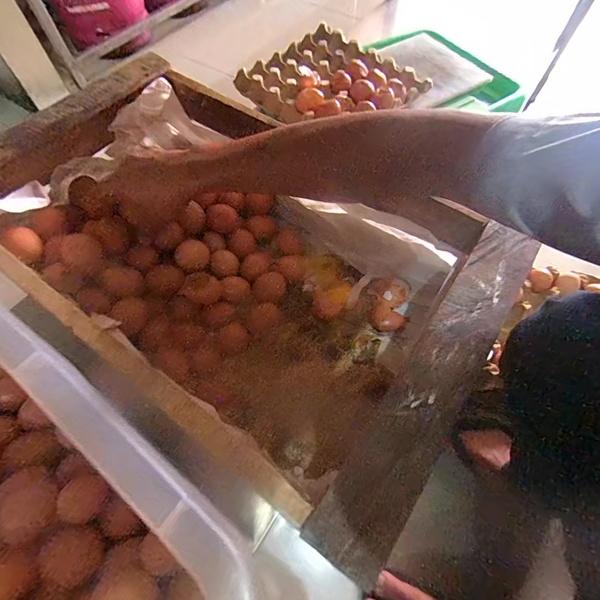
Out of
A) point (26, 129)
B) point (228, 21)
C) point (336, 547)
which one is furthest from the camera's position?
point (228, 21)

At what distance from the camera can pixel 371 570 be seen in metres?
0.207

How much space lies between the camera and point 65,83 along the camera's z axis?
1.049 m

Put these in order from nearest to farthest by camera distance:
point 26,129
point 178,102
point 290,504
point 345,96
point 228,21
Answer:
point 290,504 < point 26,129 < point 178,102 < point 345,96 < point 228,21

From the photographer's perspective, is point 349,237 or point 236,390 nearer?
point 236,390

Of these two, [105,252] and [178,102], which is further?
[178,102]

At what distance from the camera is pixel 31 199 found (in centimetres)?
40.2

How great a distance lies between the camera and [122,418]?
194mm

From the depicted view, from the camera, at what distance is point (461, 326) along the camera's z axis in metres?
0.285

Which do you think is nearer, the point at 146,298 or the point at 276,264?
the point at 146,298

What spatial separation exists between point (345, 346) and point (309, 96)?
47.6cm

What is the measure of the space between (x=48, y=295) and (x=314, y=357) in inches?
11.97

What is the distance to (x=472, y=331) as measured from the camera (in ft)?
0.924

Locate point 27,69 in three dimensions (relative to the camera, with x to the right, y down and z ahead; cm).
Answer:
(-78.9, -66.9, 98.7)

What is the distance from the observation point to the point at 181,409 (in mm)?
267

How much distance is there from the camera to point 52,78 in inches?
40.41

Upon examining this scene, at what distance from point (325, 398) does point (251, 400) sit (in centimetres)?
9.3

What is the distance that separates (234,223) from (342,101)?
326mm

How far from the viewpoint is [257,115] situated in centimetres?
43.4

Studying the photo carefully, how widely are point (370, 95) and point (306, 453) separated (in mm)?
621

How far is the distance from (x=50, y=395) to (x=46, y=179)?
1.327 feet

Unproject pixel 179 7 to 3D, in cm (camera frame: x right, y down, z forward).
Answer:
(-46.5, -112.9, 131.7)

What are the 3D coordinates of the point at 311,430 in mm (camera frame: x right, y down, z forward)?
(14, 158, 413)
